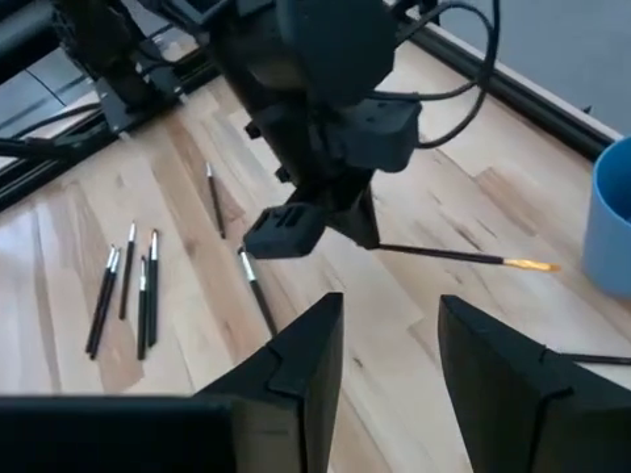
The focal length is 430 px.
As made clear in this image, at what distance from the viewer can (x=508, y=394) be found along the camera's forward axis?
0.065 meters

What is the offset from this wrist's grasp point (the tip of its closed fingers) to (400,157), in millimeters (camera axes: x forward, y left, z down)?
(167, -36, -71)

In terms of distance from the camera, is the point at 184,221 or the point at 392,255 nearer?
the point at 392,255

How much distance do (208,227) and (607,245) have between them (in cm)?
41.4

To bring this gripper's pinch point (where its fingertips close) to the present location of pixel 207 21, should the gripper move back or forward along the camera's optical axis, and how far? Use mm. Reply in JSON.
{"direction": "forward", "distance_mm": 121}

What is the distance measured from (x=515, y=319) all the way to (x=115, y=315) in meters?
0.426

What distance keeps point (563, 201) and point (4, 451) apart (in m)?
0.444

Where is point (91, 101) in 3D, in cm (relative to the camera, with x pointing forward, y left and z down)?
(77.0, 38.6, -23.3)

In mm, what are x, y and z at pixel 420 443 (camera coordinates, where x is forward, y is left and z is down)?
(328, -82, 163)

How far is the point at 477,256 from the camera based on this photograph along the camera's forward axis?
15.29 inches

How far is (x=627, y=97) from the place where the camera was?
1414mm

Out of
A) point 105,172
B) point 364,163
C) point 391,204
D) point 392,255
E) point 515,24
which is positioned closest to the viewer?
point 364,163

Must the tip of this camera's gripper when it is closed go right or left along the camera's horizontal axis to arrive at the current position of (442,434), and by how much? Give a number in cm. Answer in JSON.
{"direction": "right", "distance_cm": 8.0}

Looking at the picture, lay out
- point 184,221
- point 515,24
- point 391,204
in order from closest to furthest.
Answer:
point 391,204 < point 184,221 < point 515,24

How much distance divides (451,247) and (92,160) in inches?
22.14

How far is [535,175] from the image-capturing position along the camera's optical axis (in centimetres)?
41.6

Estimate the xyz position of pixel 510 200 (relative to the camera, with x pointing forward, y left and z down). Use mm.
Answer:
(410, -195, -36)

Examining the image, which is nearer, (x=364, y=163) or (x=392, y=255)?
(x=364, y=163)

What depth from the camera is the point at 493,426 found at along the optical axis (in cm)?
7.0

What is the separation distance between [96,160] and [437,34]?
1.748 ft

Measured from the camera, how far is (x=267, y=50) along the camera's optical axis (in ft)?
0.722

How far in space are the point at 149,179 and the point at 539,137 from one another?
502mm

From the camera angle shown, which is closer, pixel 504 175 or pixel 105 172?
pixel 504 175

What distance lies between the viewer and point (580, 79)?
1522 mm

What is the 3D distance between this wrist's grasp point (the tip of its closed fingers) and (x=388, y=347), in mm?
283

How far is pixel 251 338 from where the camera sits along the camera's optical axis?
42.7cm

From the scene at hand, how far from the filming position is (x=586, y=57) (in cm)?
157.0
